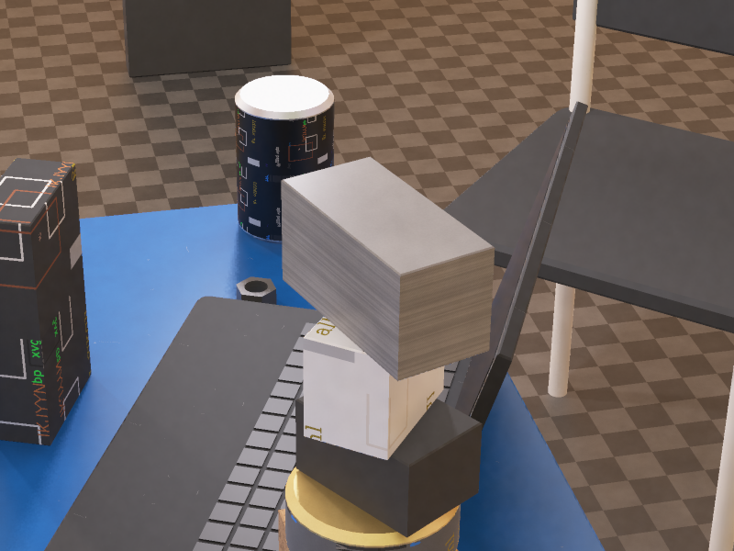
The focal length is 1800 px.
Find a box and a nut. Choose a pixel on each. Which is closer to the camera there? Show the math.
Box: pixel (40, 300), depth ≈ 108.7 cm
Nut: pixel (256, 290), depth ≈ 129.3 cm
Depths: 108.7 < 129.3
Closer to the camera: box
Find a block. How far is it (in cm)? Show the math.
Pixel: (387, 266)
Opposite edges: (290, 177), (487, 351)
Span in pixels = √((487 - 290)² + (351 - 177)²) = 263 px
True span ≈ 12.0 cm
Depth = focal length · true span / span in pixels = 1800 · 12.0 / 263 = 82.1 cm
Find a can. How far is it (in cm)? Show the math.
Pixel: (278, 145)
Opposite edges: (236, 159), (333, 159)
Span in pixels = 333 - 236 = 97 px
True span ≈ 7.3 cm
Depth = focal length · true span / span in pixels = 1800 · 7.3 / 97 = 135.5 cm
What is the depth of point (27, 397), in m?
1.12
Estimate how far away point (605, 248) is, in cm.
211.2
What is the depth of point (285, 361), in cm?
120.1
